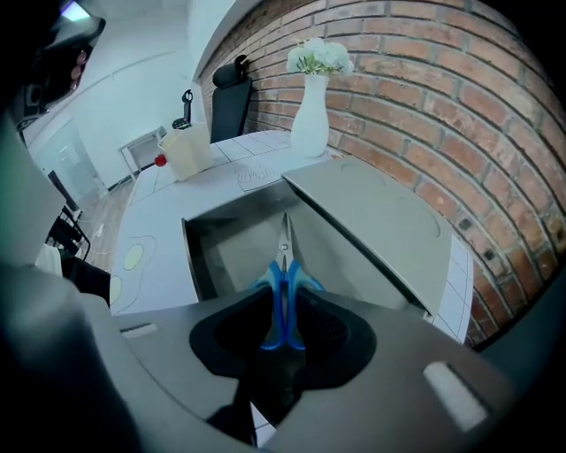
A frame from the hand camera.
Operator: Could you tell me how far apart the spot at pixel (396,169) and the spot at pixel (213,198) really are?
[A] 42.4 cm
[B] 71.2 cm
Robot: A
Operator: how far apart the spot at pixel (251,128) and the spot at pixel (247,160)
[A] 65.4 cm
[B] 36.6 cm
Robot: A
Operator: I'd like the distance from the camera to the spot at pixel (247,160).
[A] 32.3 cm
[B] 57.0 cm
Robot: A
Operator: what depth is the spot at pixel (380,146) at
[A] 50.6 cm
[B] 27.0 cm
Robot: B
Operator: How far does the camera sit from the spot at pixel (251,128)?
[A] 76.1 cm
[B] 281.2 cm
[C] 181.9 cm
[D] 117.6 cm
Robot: A
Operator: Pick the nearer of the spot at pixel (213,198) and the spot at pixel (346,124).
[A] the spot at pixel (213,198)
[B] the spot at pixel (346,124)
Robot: A
